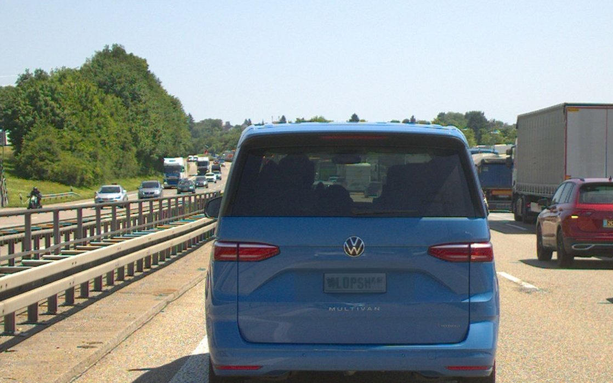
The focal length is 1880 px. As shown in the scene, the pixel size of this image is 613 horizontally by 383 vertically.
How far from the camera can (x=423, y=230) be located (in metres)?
11.4

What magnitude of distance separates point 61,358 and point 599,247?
19387mm

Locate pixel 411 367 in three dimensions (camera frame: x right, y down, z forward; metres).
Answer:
(0.63, 1.05, 11.26)

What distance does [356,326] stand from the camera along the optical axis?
11.4m

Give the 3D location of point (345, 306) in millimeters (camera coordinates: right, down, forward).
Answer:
(236, 690, 11355)

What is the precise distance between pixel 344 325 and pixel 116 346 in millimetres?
4977

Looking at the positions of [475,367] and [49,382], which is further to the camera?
[49,382]

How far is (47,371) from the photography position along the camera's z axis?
1370cm

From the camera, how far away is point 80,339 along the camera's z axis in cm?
1640

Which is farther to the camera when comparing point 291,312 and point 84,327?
point 84,327

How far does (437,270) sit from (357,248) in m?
0.50

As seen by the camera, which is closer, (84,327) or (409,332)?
(409,332)

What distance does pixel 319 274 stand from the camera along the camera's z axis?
1138cm

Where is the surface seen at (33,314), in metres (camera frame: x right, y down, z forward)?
(-2.44, 1.10, 16.86)

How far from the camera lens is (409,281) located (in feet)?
37.0

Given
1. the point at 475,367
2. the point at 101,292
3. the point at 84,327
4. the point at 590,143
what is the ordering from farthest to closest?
the point at 590,143 → the point at 101,292 → the point at 84,327 → the point at 475,367

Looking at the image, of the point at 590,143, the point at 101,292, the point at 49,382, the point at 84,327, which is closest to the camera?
the point at 49,382

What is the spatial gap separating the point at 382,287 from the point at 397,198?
55cm

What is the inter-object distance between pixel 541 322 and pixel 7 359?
23.1 ft

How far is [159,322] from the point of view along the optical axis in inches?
757

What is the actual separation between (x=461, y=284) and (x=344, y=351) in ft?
2.69

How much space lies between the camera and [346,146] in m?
11.5

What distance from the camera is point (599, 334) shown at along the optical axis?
59.7ft
